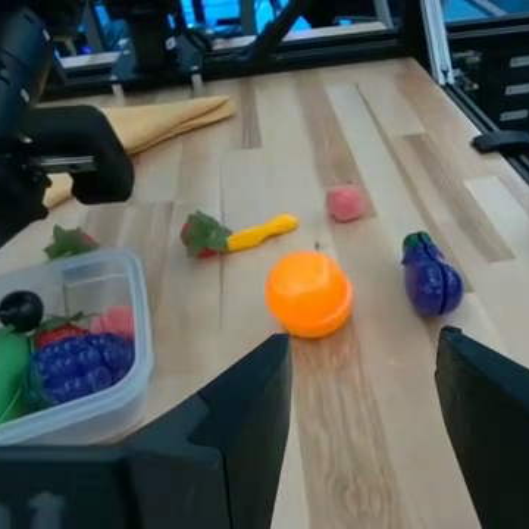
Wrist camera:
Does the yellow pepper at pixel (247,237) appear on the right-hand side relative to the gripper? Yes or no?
no
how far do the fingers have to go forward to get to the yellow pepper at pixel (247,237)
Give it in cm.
26.9 cm
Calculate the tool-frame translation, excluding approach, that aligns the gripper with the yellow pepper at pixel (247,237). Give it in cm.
6.6 cm left / 5.0 cm down
